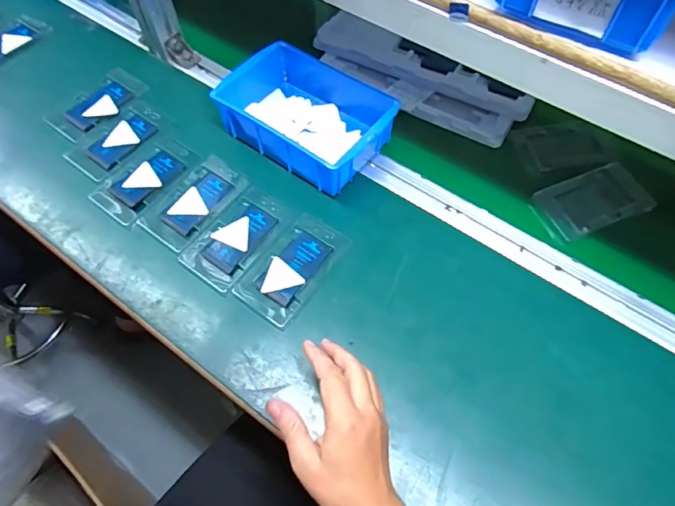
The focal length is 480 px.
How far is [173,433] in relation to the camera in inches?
52.74

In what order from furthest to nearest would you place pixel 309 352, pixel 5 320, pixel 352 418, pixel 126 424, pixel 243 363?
pixel 126 424 → pixel 5 320 → pixel 243 363 → pixel 309 352 → pixel 352 418

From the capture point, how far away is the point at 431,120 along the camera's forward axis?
63.8 cm

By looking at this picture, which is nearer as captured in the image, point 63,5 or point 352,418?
point 352,418

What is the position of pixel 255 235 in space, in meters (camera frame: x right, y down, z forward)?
(-0.093, -0.020, 0.545)

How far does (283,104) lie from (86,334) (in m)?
0.960

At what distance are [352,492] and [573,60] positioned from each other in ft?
1.244

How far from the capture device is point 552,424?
44.8cm

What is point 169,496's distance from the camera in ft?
1.916

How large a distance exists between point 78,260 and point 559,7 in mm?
529

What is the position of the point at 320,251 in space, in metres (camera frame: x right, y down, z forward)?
(-0.019, -0.001, 0.534)

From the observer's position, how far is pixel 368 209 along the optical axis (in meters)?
0.570

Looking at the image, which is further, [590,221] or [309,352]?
[590,221]

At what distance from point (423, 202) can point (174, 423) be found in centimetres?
110.1

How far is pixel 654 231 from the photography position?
32.68 inches

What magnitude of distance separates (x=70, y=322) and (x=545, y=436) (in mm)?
1183

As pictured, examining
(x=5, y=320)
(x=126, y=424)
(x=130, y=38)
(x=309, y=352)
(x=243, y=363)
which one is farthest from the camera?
(x=126, y=424)

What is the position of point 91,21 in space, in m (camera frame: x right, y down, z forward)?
(-0.379, -0.358, 0.734)

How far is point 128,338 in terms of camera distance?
51.85 inches

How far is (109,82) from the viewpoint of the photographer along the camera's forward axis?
26.17 inches

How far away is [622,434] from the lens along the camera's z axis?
44.7 centimetres

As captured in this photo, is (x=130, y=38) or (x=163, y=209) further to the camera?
(x=130, y=38)

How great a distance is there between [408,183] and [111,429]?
1.124 metres
